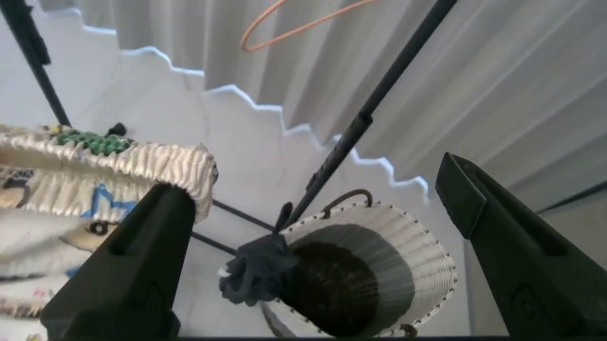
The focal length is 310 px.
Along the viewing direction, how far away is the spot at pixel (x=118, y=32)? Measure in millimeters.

1306mm

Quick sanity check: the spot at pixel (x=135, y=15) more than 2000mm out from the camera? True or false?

False

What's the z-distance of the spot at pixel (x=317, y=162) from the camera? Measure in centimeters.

139cm

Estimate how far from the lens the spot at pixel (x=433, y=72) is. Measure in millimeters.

1060mm

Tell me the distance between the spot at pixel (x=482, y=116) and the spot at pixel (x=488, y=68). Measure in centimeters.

21cm

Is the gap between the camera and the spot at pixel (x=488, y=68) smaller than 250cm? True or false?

True

